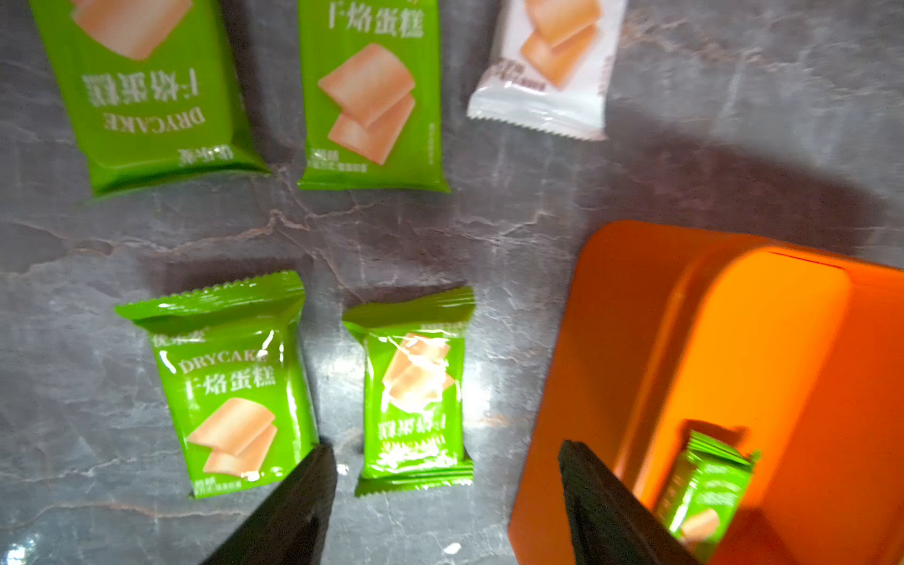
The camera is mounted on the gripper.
Which direction, left or right as seen by the camera, moves the green packet at (221, 332) horizontally farther from the white packet at (541, 89)? left
To guard the white packet at (541, 89) against a sideways collision with the green packet at (221, 332), on which side of the white packet at (541, 89) should a bumper go, left or right? left
If someone viewed this photo upside down, would the green packet at (221, 332) look higher than the white packet at (541, 89) to them? yes
